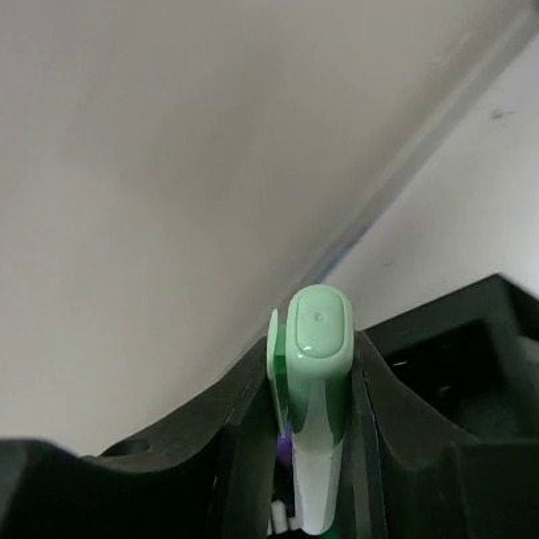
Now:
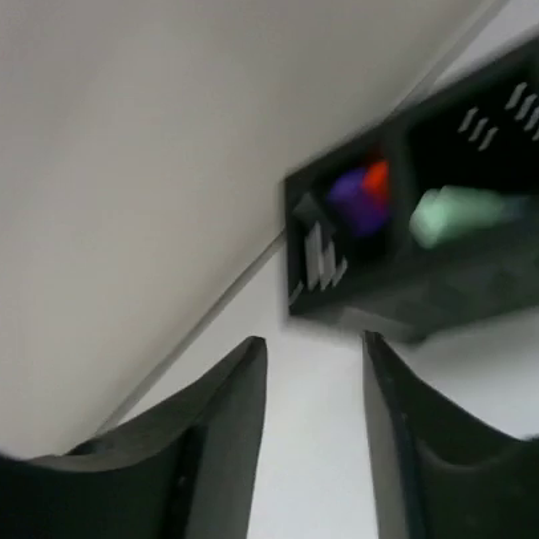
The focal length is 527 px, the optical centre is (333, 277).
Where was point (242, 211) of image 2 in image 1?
[171, 375]
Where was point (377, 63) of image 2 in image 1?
[308, 213]
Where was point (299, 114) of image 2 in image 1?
[225, 276]
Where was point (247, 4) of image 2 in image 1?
[149, 186]
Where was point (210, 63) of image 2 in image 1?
[111, 248]
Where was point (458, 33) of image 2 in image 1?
[394, 175]
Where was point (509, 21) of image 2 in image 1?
[447, 167]
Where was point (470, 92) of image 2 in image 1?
[419, 339]
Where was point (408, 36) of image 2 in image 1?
[339, 183]
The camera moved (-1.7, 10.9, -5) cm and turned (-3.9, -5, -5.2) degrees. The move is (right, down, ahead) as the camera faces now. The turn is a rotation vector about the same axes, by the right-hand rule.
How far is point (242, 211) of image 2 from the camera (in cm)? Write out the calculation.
Same point in image 1: (171, 375)
Lens distortion: small
With the camera's turn undone = (171, 375) rotated by (3.9, 5, 5.2) degrees = (215, 324)
Parallax in y = 324 - 211 = 113 px
Pixels from centre = 324 - 277 = 47 px
Depth = (focal length * move down - pixels from centre * move ahead) / parallax = (527 * 10.9 - 47 * (-5)) / 113 = (5744.3 - (-235)) / 113 = 5979.3 / 113 = 52.9 cm
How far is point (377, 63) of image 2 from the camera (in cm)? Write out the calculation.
Same point in image 1: (308, 213)
Lens distortion: small
With the camera's turn undone = (308, 213) rotated by (3.9, 5, 5.2) degrees = (362, 176)
Parallax in y = 176 - 63 = 113 px
Pixels from centre = 176 - 277 = -101 px
Depth = (focal length * move down - pixels from centre * move ahead) / parallax = (527 * 10.9 - (-101) * (-5)) / 113 = (5744.3 - 505) / 113 = 5239.3 / 113 = 46.4 cm
